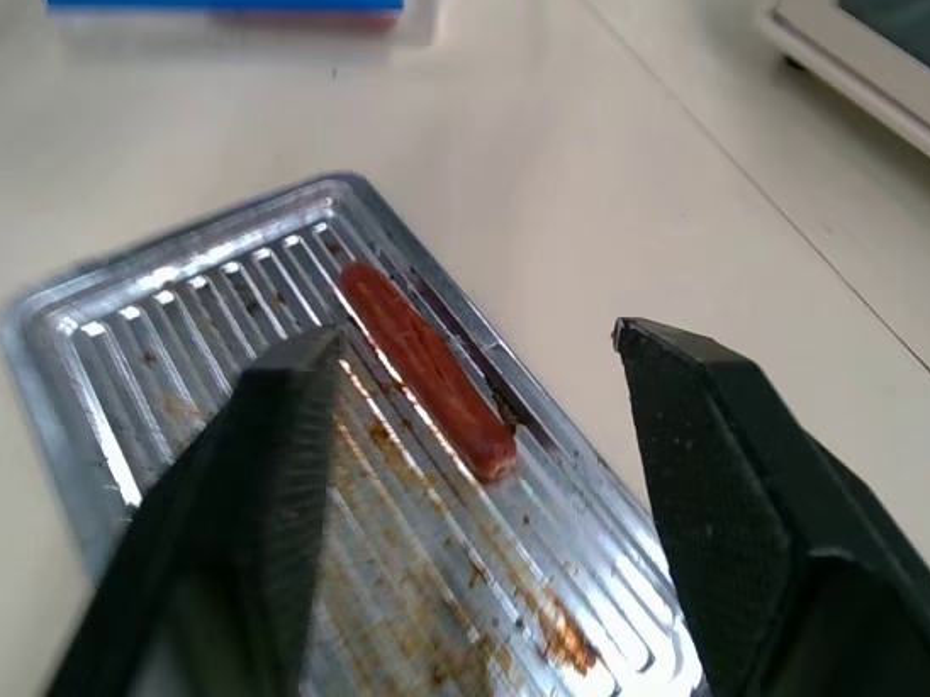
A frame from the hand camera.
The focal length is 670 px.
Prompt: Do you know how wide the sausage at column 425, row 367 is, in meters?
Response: 0.019

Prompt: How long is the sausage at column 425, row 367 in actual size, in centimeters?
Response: 8.9

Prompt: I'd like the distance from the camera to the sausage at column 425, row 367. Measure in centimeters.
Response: 21.6

